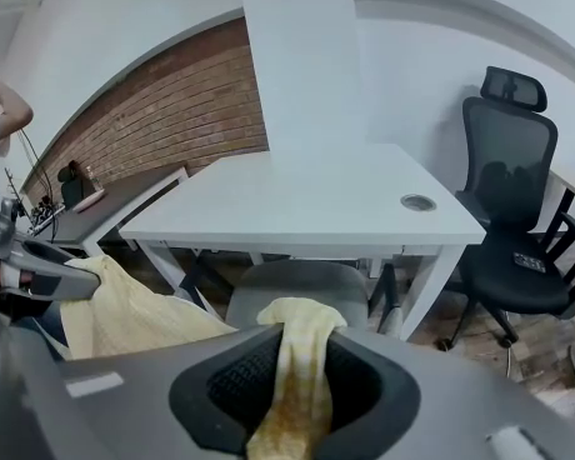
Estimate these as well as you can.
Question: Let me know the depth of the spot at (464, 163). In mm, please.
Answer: 783 mm

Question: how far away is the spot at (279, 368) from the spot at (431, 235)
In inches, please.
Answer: 11.0 in

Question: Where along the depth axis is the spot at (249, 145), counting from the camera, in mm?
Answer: 1008 mm

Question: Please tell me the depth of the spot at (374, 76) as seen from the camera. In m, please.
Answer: 0.679 m

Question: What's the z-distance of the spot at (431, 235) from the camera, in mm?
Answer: 242 mm

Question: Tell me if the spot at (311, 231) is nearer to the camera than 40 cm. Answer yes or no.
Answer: yes

